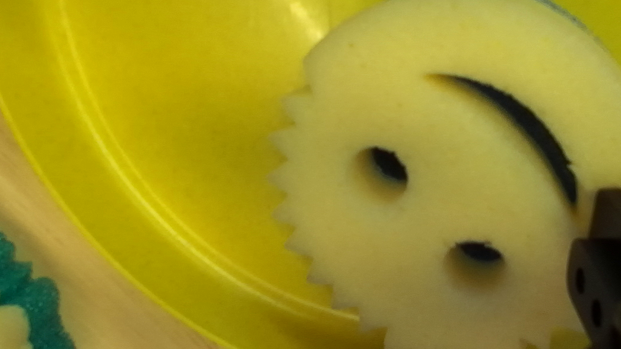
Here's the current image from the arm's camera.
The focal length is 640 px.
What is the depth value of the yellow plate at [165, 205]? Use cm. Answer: 23.3
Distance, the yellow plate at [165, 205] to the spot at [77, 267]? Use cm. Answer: 5.8
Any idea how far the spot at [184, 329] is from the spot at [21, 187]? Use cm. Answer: 8.2
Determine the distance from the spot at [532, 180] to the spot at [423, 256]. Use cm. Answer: 3.7
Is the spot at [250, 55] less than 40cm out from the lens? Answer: yep
